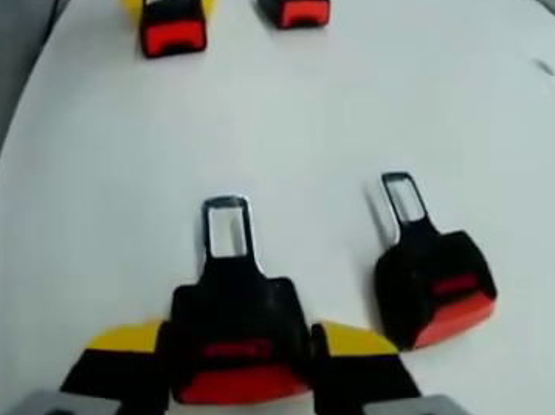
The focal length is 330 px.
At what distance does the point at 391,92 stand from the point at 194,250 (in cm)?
17.8

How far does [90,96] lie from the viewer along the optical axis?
19.2 centimetres

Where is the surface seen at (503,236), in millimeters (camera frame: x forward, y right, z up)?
(167, 140, -20)

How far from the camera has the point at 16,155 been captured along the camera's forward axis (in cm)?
16.0

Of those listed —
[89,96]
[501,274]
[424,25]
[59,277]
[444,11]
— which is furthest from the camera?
[444,11]

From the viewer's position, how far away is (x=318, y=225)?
0.159 meters

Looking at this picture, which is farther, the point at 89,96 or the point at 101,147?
the point at 89,96

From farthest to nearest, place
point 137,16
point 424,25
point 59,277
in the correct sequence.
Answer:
point 424,25
point 137,16
point 59,277

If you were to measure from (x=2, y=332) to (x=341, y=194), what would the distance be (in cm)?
18.7

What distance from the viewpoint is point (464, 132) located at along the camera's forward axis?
0.686ft

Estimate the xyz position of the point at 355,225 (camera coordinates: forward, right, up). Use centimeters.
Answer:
(16.1, 3.9, -0.9)

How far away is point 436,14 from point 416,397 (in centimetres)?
42.3

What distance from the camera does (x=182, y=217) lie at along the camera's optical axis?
0.153 metres

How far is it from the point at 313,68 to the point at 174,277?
0.577 feet

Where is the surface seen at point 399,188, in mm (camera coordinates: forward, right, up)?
(176, 69, 10)

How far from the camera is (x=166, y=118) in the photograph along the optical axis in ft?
0.611

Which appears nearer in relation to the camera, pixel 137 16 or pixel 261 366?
pixel 261 366

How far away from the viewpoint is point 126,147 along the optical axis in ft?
0.563

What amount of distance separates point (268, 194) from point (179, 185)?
0.046 meters

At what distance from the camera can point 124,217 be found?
14.9cm

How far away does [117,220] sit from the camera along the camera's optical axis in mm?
147

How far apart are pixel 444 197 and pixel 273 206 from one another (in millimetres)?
102

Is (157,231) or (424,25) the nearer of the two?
(157,231)
